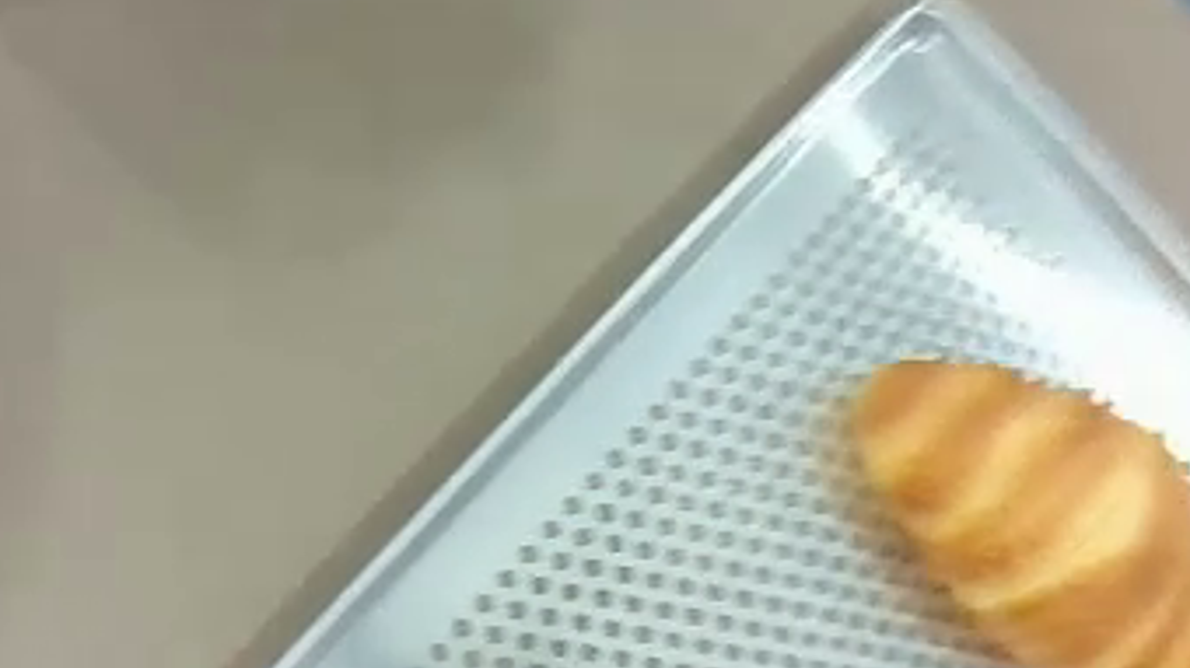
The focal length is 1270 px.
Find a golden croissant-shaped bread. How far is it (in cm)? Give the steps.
Location: (1044, 508)
Opposite edges: (973, 623), (1163, 447)
Size in pixels = sqrt((1163 - 973)**2 + (623 - 447)**2) = 259 px
True size ~ 6.6 cm
Depth = focal length * true size / size in pixels = 1270 * 6.6 / 259 = 32.4 cm
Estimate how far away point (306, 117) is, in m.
0.311
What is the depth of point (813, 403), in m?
0.333
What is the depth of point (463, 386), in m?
0.311
